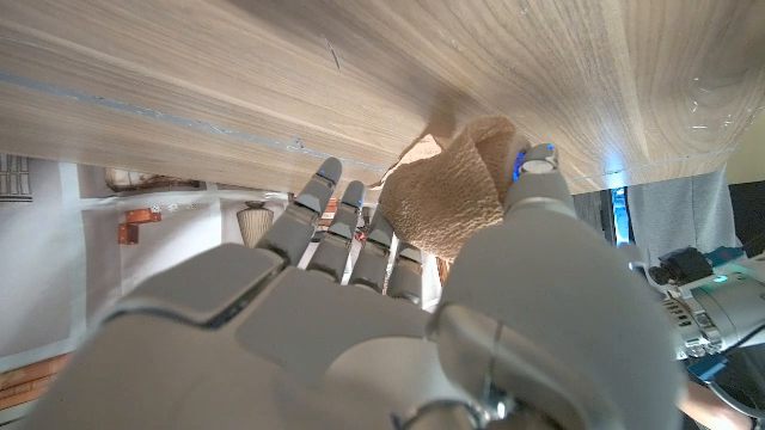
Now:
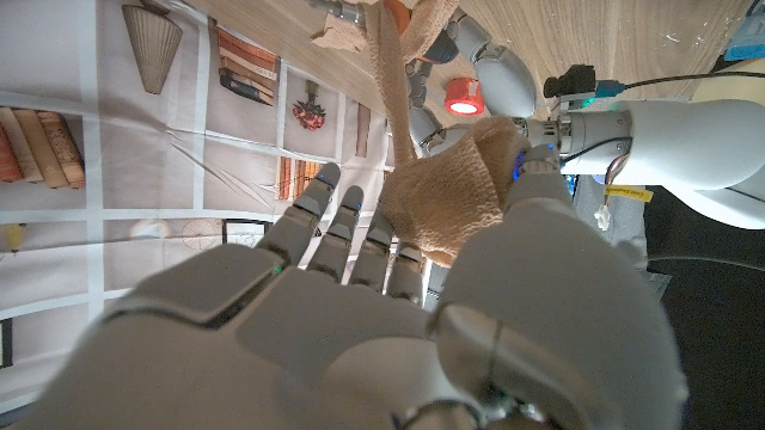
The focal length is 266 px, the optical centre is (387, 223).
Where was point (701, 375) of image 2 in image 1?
out of view
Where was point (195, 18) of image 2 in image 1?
[280, 198]
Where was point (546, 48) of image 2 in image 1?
[579, 153]
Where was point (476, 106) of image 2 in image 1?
hidden
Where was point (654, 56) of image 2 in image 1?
[686, 137]
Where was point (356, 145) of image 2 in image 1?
hidden
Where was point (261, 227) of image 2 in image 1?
hidden
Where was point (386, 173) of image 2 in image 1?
[438, 259]
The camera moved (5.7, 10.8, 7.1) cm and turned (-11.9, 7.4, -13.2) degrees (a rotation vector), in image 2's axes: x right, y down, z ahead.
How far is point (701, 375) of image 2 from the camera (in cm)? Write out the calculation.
Same point in image 1: out of view, so can't triangulate
Estimated depth ≈ 110.6 cm
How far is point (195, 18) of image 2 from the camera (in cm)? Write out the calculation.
Same point in image 1: (280, 198)
Lens distortion: small, but non-square pixels can throw off triangulation
Estimated depth ≈ 49.0 cm
